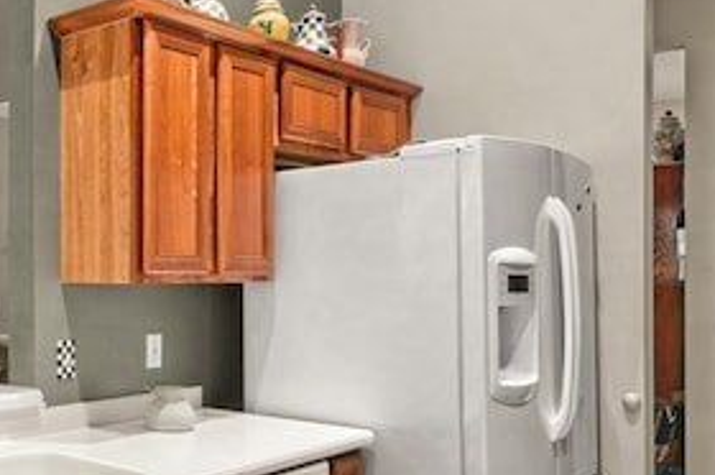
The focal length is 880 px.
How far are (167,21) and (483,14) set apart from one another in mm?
1427

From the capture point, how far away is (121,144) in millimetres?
2398

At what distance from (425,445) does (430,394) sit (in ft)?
0.47

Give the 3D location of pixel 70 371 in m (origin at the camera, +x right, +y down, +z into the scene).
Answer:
(-0.87, 0.41, 2.54)

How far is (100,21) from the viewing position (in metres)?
2.44

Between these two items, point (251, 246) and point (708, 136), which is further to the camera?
point (708, 136)

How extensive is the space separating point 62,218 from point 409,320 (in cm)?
105

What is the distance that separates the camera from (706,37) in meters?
4.00

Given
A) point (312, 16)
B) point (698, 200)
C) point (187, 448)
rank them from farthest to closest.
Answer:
point (698, 200) > point (312, 16) > point (187, 448)

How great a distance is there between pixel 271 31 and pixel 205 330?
1.05m

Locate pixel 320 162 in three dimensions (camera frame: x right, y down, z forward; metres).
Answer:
(-0.14, -0.27, 3.17)

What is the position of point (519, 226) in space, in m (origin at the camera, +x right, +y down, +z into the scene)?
(0.44, -0.03, 2.60)

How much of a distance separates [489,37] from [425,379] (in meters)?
1.49

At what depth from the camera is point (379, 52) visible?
369cm

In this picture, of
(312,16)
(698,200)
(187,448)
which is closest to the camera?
(187,448)

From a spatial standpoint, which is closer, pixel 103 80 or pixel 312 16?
pixel 103 80

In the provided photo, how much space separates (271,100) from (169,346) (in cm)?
88

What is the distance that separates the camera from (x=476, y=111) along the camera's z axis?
3448 mm

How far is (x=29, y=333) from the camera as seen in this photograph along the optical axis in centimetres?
245

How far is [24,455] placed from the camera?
84.6 inches

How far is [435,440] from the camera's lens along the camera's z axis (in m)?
2.49

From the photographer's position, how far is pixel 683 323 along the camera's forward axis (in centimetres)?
400

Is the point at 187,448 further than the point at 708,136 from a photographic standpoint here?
No
